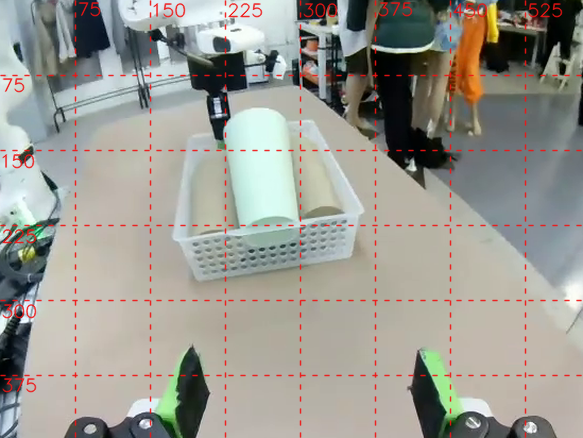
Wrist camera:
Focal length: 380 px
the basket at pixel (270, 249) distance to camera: 0.43 metres
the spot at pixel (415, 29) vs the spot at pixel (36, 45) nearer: The spot at pixel (415, 29)
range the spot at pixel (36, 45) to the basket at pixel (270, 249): 3.95 metres
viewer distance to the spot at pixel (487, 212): 1.92 metres
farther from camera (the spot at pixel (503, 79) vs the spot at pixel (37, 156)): The spot at pixel (503, 79)
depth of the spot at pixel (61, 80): 3.40 metres
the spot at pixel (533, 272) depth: 1.54 metres
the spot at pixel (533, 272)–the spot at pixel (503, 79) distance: 3.50 metres
